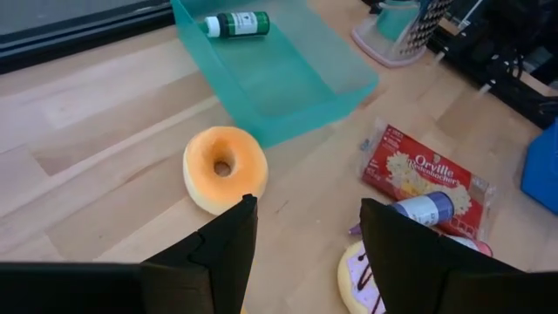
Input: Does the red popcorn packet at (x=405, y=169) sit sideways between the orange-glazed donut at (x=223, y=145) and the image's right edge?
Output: yes
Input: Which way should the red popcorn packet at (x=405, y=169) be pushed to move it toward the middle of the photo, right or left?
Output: left
